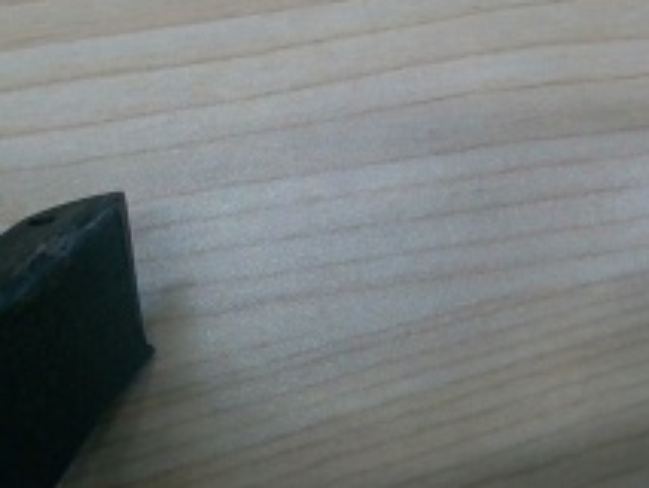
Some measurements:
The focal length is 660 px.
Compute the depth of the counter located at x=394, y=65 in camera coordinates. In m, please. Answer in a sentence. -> The estimated depth of the counter located at x=394, y=65 from the camera is 0.114m.
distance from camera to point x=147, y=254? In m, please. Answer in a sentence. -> Seen from the camera, point x=147, y=254 lies at a depth of 0.106m.
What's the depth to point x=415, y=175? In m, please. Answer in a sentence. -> The depth of point x=415, y=175 is 0.106m.
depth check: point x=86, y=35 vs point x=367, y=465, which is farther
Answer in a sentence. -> Comparing point x=86, y=35 with point x=367, y=465, the object at greater depth is point x=86, y=35.
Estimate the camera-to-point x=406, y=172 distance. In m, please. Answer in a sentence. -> Seen from the camera, point x=406, y=172 lies at a depth of 0.107m.
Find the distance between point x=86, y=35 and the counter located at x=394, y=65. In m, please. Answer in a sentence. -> Between point x=86, y=35 and the counter located at x=394, y=65, the distance is 0.056m.
